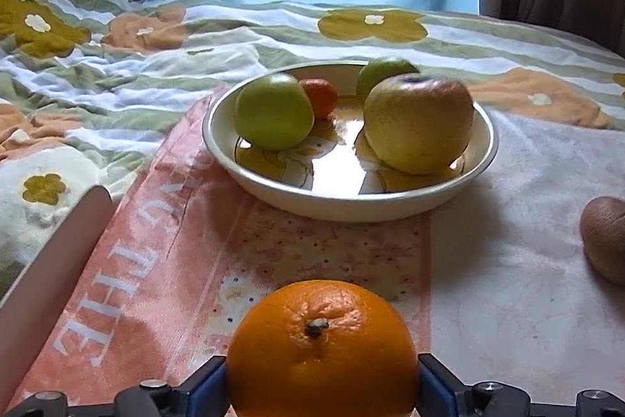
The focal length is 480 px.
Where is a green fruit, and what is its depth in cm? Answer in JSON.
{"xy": [273, 116], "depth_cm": 31.3}
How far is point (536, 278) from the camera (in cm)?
26.0
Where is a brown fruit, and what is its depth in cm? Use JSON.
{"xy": [622, 242], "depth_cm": 24.1}
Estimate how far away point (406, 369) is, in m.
0.128
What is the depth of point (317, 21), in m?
1.108
